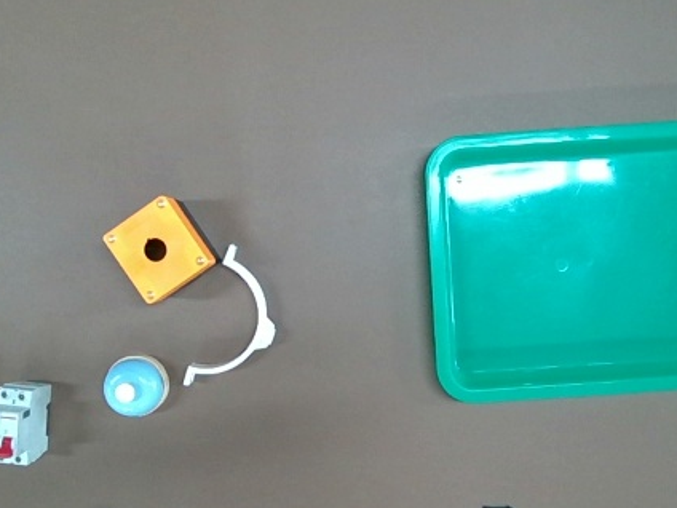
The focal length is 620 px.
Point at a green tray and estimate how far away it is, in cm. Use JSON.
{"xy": [601, 253], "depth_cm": 63.1}
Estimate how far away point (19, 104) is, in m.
0.631
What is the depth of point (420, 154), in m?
0.627
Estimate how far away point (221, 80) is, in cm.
62.5
